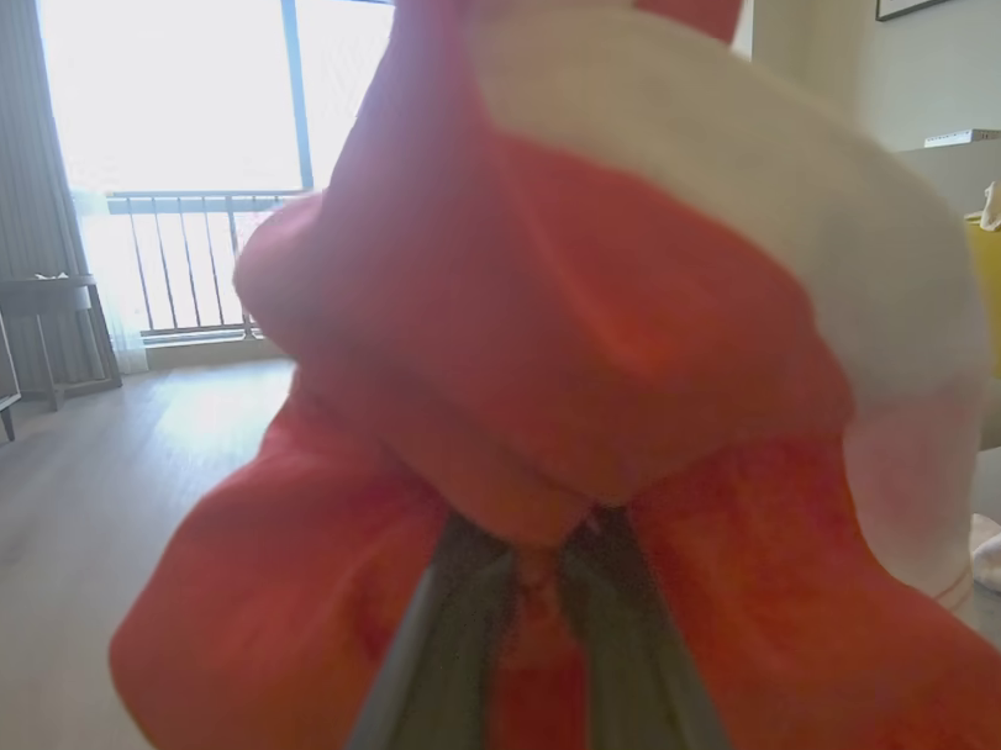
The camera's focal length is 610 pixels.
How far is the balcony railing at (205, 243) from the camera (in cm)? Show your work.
True size: about 81.3 cm
Endpoints: (205, 191), (205, 339)
Apparent size = 339 - 191 = 148 px
Depth = focal length * true size / apparent size = 610 * 81.3 / 148 = 335.1 cm
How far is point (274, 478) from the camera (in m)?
0.098
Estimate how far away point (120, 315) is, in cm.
295.2
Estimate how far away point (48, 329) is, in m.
2.561
